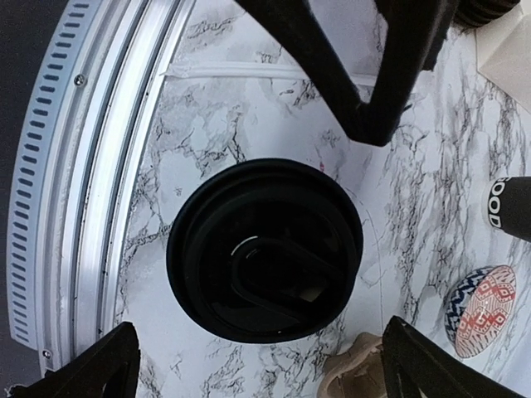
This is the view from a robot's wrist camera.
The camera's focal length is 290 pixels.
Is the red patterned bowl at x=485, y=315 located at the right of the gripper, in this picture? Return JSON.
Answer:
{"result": true}
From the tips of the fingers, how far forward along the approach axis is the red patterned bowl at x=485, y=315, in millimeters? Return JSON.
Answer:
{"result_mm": 111}
